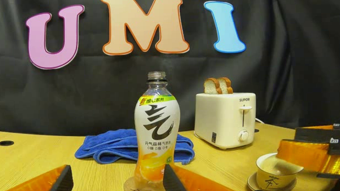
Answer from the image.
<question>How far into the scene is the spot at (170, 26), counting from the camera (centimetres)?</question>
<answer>Somewhere near 74.1 centimetres.</answer>
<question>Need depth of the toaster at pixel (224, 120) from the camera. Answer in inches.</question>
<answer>The depth is 18.5 inches.</answer>
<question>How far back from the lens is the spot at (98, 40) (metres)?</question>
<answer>It's roughly 0.674 metres from the lens.</answer>
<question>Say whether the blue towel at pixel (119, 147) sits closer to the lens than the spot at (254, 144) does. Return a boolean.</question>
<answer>True</answer>
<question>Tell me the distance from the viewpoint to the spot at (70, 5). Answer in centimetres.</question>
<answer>Estimated at 63.6 centimetres.</answer>
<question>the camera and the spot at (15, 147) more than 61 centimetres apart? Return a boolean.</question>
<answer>False</answer>
